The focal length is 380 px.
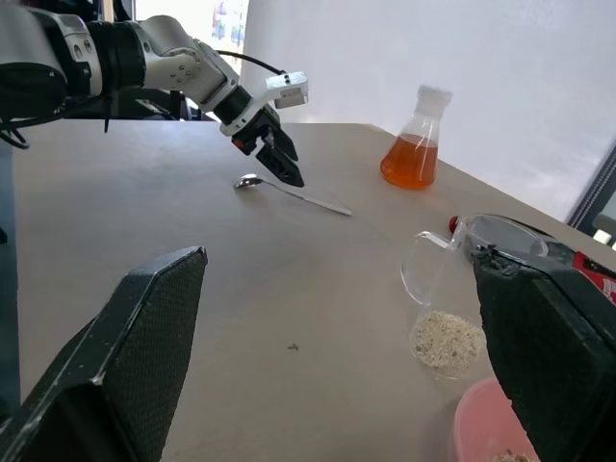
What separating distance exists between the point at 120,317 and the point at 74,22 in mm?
367

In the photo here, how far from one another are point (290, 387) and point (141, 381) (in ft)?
0.736

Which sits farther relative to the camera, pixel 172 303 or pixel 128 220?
pixel 128 220

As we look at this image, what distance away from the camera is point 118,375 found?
2.26 inches

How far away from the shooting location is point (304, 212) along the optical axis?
0.497m

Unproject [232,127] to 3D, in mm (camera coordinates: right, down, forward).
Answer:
(-84, -119, 443)

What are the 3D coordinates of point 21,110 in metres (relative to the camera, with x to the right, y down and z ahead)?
(-0.228, -0.096, 0.302)

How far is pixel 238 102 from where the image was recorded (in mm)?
436

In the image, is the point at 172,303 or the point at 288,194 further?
the point at 288,194

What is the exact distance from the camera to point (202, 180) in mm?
518

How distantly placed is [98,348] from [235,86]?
41.7cm

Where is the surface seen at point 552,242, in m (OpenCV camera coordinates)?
(0.351, 0.019, 0.530)

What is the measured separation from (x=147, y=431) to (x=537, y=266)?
0.081 metres

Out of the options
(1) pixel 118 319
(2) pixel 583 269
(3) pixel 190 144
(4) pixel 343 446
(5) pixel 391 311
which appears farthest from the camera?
(3) pixel 190 144

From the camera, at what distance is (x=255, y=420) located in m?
0.243

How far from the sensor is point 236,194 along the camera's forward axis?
1.653 feet

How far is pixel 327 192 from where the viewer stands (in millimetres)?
567

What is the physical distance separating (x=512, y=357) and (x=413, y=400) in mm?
228

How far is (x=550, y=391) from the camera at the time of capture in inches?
2.67

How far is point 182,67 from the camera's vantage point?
38.3 cm

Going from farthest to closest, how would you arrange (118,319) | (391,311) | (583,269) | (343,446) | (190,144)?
(190,144)
(583,269)
(391,311)
(343,446)
(118,319)

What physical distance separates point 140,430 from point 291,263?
0.334 m
